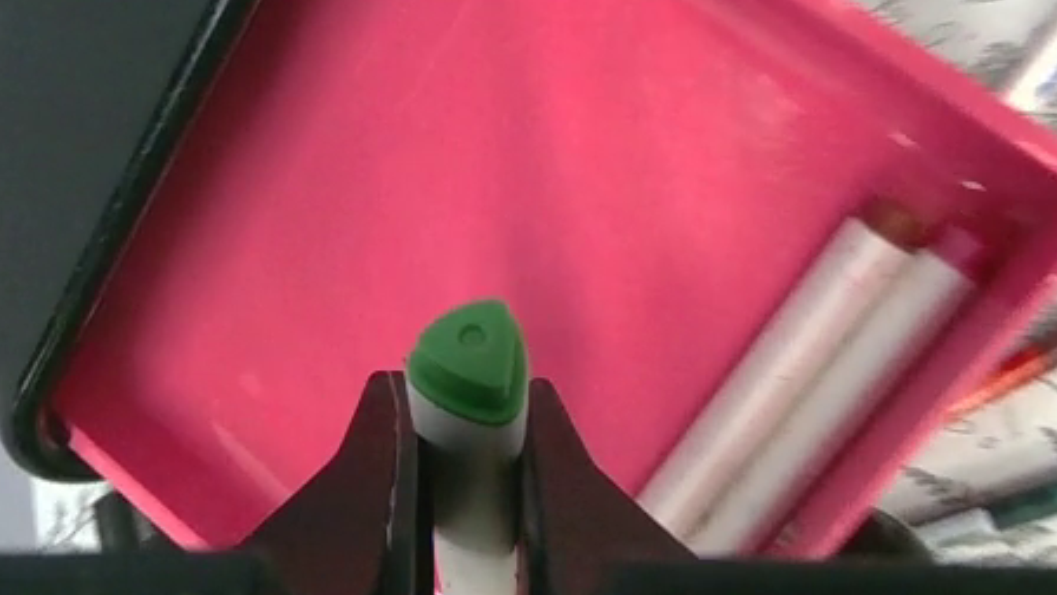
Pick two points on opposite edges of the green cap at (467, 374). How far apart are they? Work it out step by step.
Real size ≈ 1.3 cm
Edge pixels: (467, 305), (467, 419)
Apparent size = 419 - 305 = 114 px
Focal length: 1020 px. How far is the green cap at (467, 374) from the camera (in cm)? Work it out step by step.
Distance = focal length * real size / apparent size = 1020 * 1.3 / 114 = 11.6 cm
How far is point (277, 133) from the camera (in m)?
0.24
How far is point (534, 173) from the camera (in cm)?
22.0
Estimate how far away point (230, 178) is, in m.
0.24
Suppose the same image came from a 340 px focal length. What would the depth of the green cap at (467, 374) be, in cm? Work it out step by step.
Distance = focal length * real size / apparent size = 340 * 1.3 / 114 = 3.9 cm
